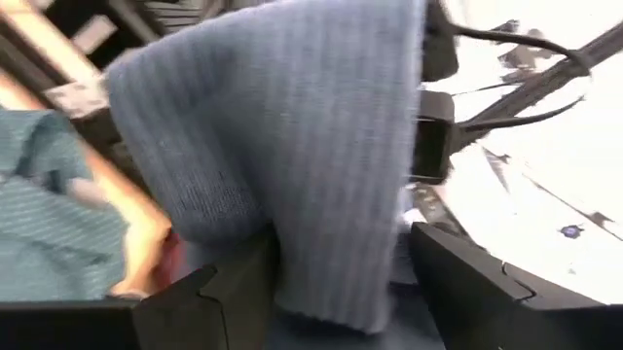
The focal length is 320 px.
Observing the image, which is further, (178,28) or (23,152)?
(178,28)

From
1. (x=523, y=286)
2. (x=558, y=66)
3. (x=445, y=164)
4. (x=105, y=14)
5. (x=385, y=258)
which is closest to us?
(x=523, y=286)

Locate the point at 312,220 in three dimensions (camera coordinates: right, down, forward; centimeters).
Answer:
(0.0, 1.2, 9.0)

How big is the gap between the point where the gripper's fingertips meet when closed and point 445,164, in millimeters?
111

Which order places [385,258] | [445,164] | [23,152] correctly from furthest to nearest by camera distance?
[23,152] > [445,164] > [385,258]

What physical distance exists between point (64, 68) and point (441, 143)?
62.8cm

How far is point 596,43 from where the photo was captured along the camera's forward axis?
1.541 feet

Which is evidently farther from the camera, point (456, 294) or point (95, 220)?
point (95, 220)

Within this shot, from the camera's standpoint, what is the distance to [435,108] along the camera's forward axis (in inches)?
7.39

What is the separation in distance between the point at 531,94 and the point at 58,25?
39.39 inches

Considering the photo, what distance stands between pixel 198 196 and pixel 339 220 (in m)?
0.046

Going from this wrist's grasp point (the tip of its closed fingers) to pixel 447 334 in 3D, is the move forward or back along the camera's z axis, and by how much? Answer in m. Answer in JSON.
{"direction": "back", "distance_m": 0.027}

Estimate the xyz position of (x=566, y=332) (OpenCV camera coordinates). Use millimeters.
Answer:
(38, 24, 47)

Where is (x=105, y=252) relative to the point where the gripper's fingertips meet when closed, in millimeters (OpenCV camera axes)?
(-239, 62, 234)

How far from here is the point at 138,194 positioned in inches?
20.84

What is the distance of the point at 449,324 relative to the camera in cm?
8.2

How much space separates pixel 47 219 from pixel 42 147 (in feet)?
0.324

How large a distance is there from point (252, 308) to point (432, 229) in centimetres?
5.8

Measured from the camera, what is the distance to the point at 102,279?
0.328 meters

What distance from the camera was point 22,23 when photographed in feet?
1.675

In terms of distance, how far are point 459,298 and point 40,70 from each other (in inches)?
24.95

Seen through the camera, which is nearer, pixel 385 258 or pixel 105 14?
pixel 385 258

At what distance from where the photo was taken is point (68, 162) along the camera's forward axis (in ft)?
1.235

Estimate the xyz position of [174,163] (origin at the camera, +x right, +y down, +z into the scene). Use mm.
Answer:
(-43, -4, 98)

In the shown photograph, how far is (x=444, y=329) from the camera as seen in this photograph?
0.276 ft

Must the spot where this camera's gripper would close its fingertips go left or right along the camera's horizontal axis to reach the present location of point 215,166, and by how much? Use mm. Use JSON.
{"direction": "left", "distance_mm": 41}

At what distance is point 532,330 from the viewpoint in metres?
0.054
